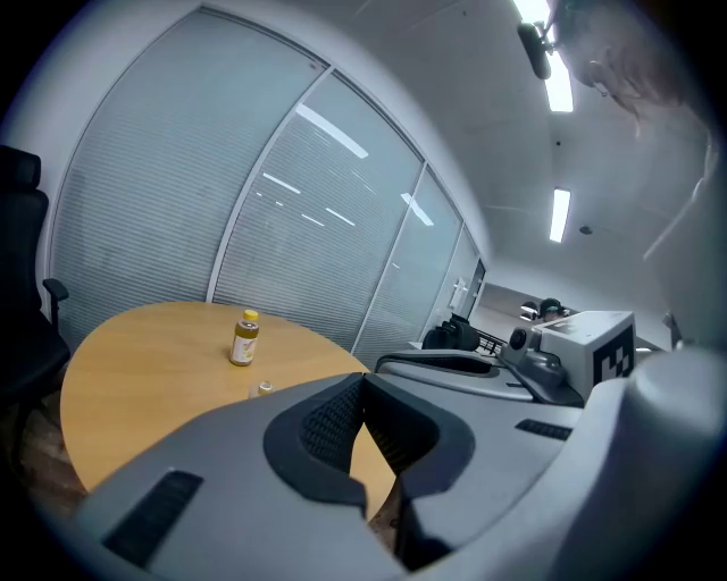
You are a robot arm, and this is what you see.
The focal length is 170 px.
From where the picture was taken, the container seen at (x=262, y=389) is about 291 mm away.
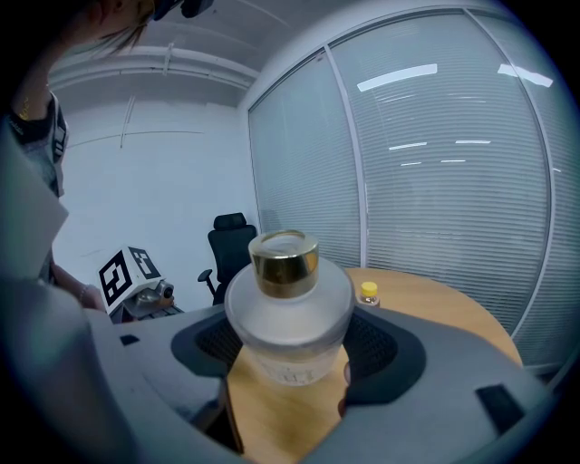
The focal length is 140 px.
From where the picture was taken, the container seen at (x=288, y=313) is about 57 mm away.
